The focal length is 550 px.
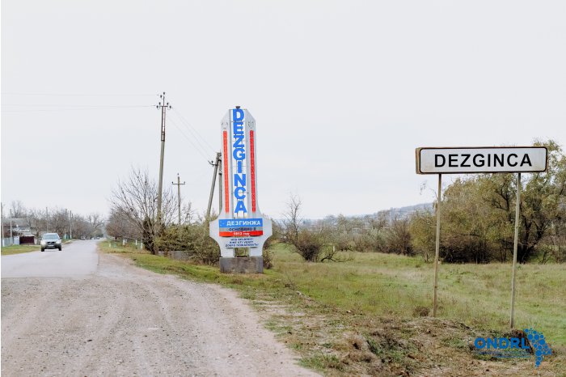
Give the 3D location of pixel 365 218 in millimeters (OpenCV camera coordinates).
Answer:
(10914, 4032, 73562)

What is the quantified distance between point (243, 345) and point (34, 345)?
10.1 feet

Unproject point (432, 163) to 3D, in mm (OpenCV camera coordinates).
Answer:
(2798, -460, 10320)

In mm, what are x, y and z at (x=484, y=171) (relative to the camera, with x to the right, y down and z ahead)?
(3752, -323, 10289)

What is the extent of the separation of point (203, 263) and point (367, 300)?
13123mm

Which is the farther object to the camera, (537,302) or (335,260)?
(335,260)

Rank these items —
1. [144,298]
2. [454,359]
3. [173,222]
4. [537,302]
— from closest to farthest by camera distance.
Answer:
1. [454,359]
2. [144,298]
3. [537,302]
4. [173,222]

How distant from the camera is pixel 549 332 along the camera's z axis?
489 inches

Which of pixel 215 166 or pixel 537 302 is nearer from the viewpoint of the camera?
pixel 537 302

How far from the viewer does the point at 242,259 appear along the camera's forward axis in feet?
71.3

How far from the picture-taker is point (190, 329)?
9.40m

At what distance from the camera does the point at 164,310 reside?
11.3m

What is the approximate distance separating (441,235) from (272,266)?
1969cm

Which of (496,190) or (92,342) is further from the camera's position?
(496,190)

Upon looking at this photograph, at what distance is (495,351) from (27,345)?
7.14m

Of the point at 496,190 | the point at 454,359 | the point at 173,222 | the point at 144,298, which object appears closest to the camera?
the point at 454,359

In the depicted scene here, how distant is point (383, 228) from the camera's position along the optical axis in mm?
60812

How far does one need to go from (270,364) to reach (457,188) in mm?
41481

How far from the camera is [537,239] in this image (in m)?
42.1

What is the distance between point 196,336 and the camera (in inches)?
347

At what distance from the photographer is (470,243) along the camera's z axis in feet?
145

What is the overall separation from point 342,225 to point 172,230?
88.2 ft

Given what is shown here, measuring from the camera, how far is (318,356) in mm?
7500
